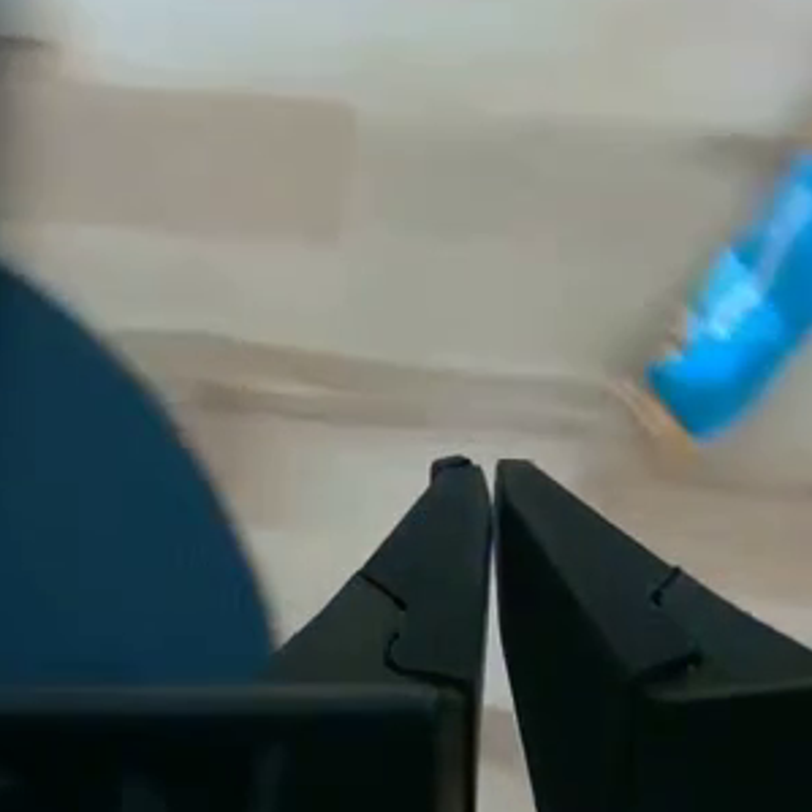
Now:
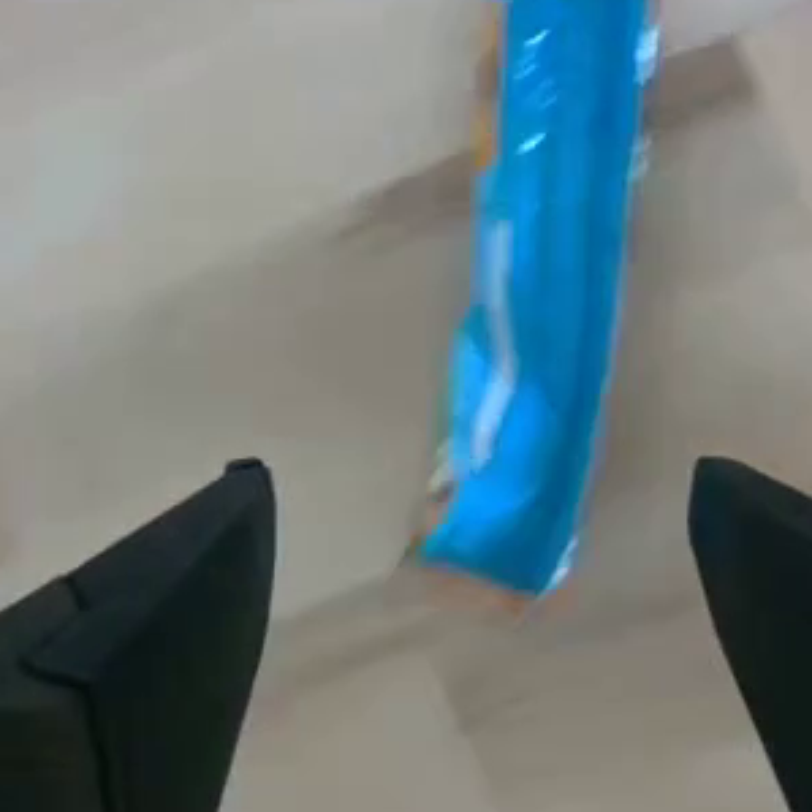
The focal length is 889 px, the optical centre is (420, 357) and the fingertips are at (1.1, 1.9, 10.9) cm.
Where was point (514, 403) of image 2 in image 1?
[758, 312]
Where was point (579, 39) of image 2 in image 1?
out of view
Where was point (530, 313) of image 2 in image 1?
[799, 260]
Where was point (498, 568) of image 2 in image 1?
[683, 411]
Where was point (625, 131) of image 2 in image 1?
out of view
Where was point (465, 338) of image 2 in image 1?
[731, 252]
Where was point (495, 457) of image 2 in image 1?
[732, 340]
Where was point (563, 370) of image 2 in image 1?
[800, 306]
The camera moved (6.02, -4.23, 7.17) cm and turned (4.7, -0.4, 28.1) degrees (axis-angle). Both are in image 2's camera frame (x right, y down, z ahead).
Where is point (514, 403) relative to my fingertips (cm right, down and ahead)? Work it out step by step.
Same point in image 1: (758, 312)
Lens distortion: small
Corrected for the turn = (758, 312) rotated by (-4.7, 0.4, -28.1) degrees = (719, 228)
Shift in x = 719 − 514 = 205 px
Pixels from centre = 719 − 420 = 299 px
Depth = (focal length × move right − pixels from centre × move ahead) / shift = (889 × 6.02 − 299 × 7.17) / 205 = (5351.78 − 2143.83) / 205 = 3207.95 / 205 = 15.6 cm
Right of the camera = (x − centre x) × depth / focal length = (514 − 420) × 15.6 / 889 = 1.6 cm
Down from the camera = (y − centre y) × depth / focal length = (403 − 357) × 15.6 / 889 = 0.8 cm
Offset = (right, down, depth) − fingertips = (1.6, 0.8, 15.6) − (1.1, 1.9, 10.9) = (0.5, -1.1, 4.7) cm
Is that point where the fingertips would close? no
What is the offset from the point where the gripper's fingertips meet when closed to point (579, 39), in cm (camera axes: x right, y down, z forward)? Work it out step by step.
Same point in image 1: out of view, so can't triangulate
Depth ≈ 15.2 cm
Right of the camera = (x − centre x) × depth / focal length = (579 − 420) × 15.2 / 889 = 2.7 cm
Down from the camera = (y − centre y) × depth / focal length = (39 − 357) × 15.2 / 889 = -5.4 cm
Offset = (right, down, depth) − fingertips = (2.7, -5.4, 15.2) − (1.1, 1.9, 10.9) = (1.6, -7.3, 4.3) cm
Is that point where the fingertips would close? no
